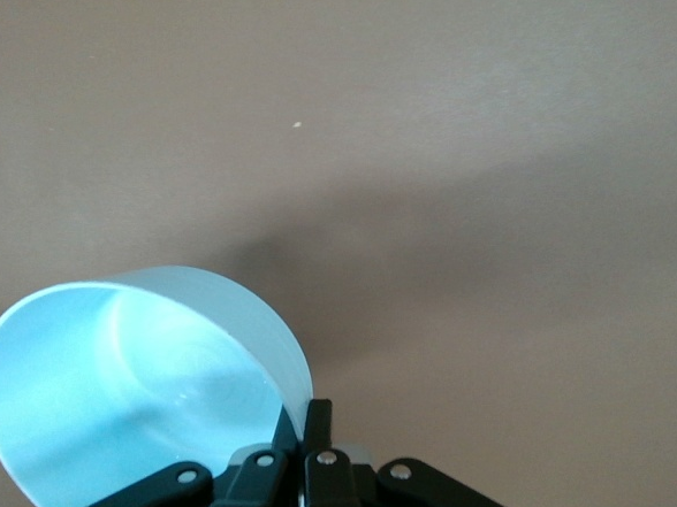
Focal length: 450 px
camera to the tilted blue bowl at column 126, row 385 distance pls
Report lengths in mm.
188 millimetres
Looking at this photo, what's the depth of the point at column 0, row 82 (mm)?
363 millimetres
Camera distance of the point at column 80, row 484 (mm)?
167 millimetres
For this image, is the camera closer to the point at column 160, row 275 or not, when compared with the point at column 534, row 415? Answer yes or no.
yes
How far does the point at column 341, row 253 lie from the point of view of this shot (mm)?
344 millimetres
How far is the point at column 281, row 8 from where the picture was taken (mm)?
312 millimetres
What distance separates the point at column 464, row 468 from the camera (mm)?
364 millimetres
